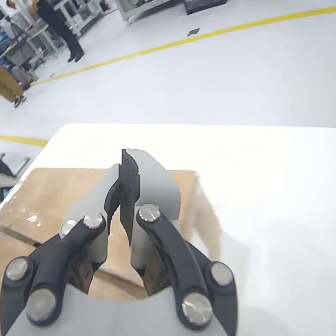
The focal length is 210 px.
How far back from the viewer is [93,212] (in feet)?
0.271

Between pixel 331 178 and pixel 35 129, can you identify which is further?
pixel 35 129

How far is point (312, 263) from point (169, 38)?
2.570 metres

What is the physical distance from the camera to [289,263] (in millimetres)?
287

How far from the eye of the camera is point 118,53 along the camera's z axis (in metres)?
2.665

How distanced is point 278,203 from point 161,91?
162.3cm

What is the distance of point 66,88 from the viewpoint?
8.824ft

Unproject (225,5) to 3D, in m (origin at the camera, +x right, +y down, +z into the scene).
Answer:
(0.614, -1.717, 2.248)

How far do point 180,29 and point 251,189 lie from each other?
2.545 metres

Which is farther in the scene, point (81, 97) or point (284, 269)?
point (81, 97)

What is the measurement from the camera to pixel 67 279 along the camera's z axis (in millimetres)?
62

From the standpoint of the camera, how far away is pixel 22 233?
25.2 centimetres

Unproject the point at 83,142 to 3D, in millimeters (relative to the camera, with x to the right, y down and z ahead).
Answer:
(-273, -80, 630)

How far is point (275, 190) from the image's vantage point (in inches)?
13.67

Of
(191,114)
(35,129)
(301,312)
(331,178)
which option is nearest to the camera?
(301,312)

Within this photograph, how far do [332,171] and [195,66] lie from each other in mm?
1687

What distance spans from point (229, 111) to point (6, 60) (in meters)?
4.457

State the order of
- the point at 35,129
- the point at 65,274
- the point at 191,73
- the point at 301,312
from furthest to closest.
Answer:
the point at 35,129 → the point at 191,73 → the point at 301,312 → the point at 65,274

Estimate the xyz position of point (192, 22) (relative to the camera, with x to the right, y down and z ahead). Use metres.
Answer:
(0.266, -1.612, 2.320)

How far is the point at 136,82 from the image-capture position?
2.020m

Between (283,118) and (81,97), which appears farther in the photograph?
(81,97)

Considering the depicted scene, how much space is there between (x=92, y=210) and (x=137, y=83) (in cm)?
212.5

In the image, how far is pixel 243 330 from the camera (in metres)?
0.260
